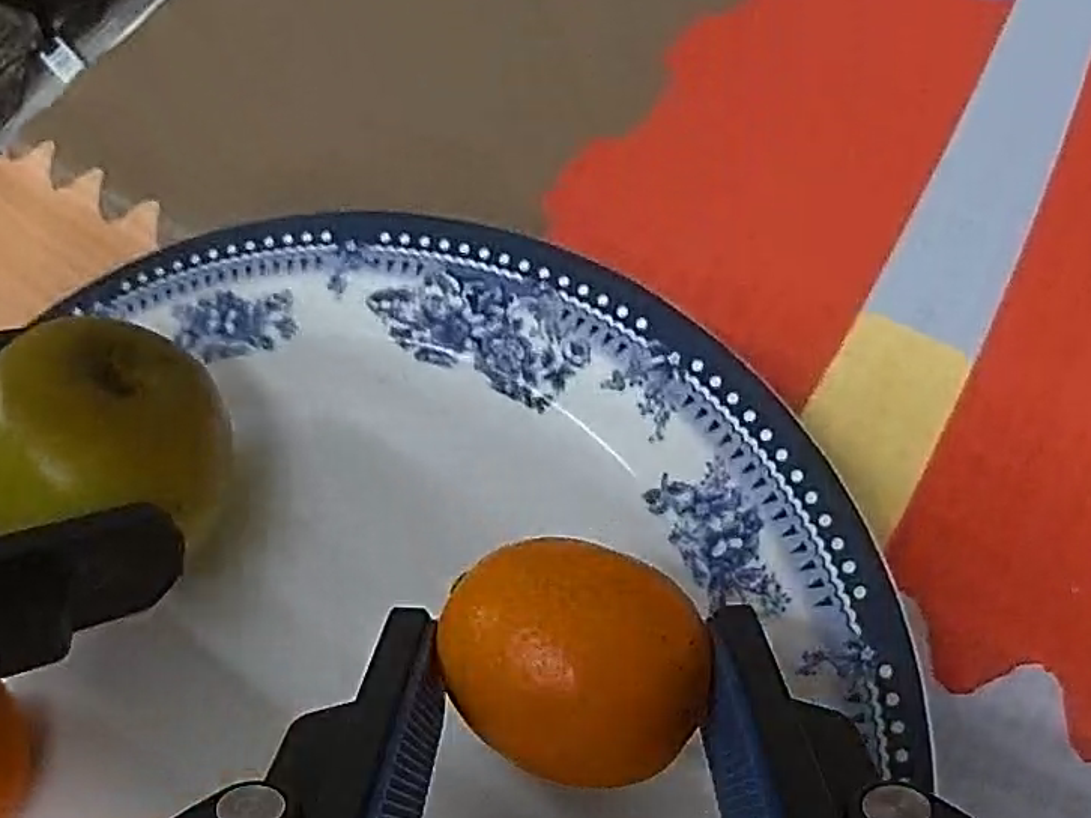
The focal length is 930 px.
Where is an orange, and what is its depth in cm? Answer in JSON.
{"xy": [576, 662], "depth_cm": 11.0}
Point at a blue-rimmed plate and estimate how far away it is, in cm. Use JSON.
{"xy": [435, 390], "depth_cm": 17.0}
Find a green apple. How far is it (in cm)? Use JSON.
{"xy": [84, 417], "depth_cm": 12.7}
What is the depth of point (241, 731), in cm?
14.5
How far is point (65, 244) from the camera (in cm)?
21.4
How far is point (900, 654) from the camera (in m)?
0.128
